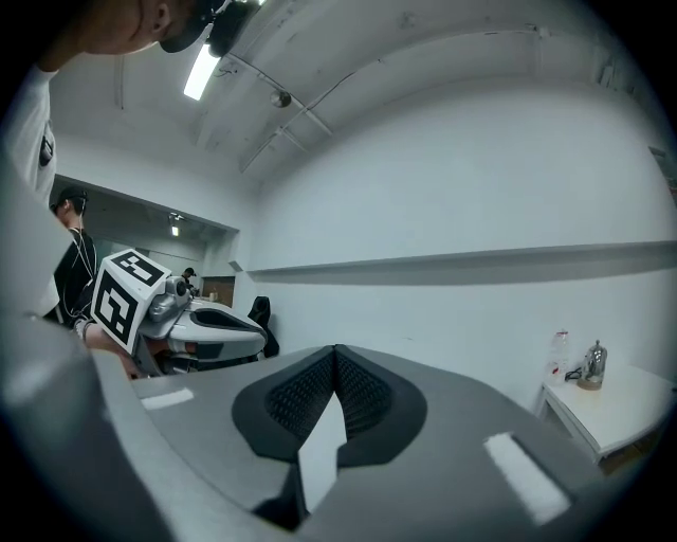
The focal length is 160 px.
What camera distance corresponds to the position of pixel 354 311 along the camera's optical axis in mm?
1146

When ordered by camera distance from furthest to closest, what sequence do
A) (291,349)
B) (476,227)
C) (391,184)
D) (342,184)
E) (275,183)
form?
1. (275,183)
2. (291,349)
3. (342,184)
4. (391,184)
5. (476,227)

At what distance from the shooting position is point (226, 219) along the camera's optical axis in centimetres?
196.6

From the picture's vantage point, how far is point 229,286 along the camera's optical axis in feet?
9.608

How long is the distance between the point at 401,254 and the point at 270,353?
1.649 m

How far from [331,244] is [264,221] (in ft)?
4.230

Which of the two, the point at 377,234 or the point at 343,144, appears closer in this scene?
the point at 377,234

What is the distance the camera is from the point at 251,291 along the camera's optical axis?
2163 millimetres

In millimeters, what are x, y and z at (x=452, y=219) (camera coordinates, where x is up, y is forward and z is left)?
(259, 721, -602)

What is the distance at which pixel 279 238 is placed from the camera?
1665 mm

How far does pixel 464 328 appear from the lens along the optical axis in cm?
71.4

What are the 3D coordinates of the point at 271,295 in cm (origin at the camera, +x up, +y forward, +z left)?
(-33.2, 184.6, 81.8)

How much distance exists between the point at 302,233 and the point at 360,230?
618 millimetres

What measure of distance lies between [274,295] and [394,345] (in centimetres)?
141.8

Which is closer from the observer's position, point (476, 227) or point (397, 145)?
point (476, 227)

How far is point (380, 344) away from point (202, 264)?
656.0 centimetres

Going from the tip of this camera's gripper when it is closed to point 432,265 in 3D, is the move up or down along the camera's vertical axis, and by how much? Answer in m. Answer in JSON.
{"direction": "up", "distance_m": 0.074}

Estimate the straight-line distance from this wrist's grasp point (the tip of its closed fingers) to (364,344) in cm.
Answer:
108.0

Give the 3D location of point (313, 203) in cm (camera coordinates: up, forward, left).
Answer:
(60.0, 140.6, 23.0)

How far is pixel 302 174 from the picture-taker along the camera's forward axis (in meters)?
1.635

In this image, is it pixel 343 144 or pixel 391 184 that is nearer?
pixel 391 184

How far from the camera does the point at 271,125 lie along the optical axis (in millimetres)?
1404

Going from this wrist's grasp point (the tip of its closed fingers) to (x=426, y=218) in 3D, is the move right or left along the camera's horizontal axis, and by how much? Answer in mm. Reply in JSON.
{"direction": "right", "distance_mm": 501}

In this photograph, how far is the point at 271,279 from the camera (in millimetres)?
1890

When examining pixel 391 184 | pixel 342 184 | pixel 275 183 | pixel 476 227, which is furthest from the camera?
pixel 275 183

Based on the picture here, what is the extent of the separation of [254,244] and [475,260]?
7.809 ft

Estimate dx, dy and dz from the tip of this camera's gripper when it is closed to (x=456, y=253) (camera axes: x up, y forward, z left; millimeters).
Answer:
(129, 586, -598)
